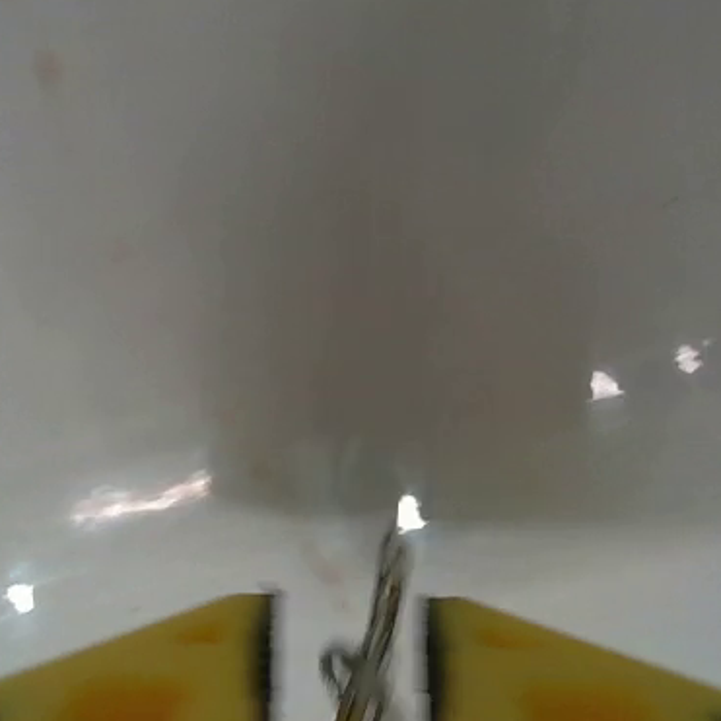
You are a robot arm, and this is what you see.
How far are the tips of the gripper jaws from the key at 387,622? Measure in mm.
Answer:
21
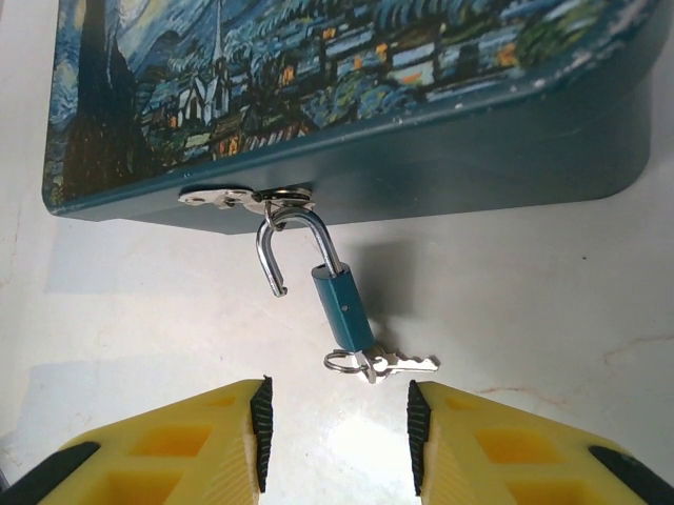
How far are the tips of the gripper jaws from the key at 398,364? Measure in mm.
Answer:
46
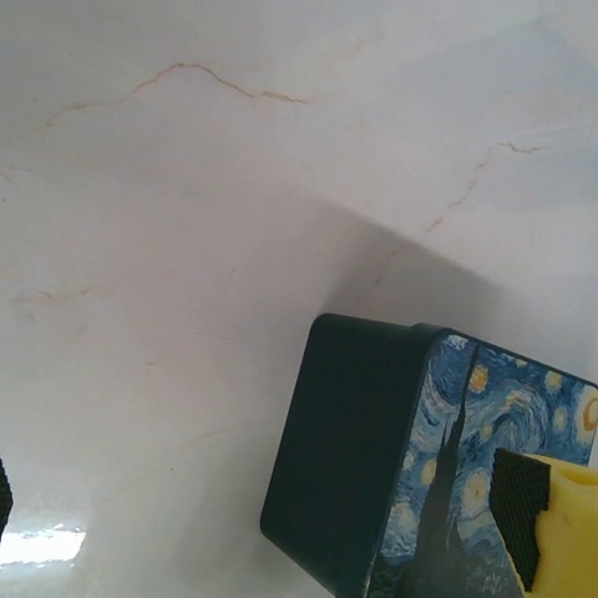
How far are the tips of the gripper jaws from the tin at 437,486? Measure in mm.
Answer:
150
